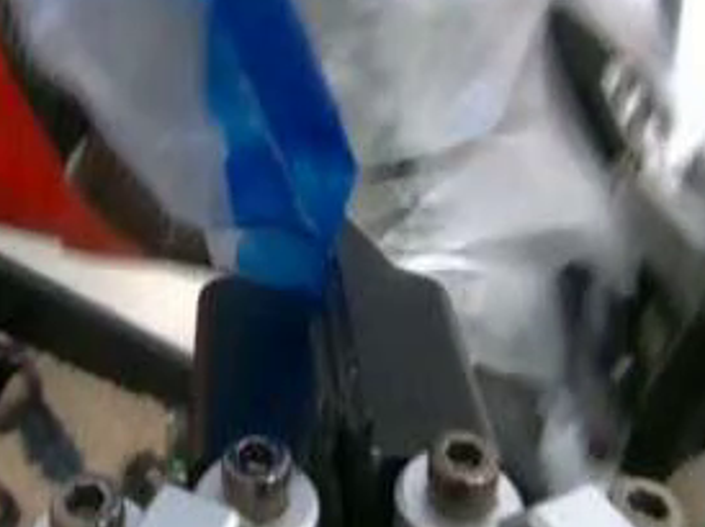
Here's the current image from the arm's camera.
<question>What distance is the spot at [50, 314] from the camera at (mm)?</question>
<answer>598 mm, roughly.</answer>
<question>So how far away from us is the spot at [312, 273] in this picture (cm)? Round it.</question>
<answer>Estimated at 12 cm.</answer>
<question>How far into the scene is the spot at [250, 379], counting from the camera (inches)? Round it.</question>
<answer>Depth: 4 in.</answer>
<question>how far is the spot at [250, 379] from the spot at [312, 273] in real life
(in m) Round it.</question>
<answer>~0.02 m</answer>
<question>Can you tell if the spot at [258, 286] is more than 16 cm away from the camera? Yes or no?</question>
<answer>no</answer>
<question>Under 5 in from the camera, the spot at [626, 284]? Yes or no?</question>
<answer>no</answer>
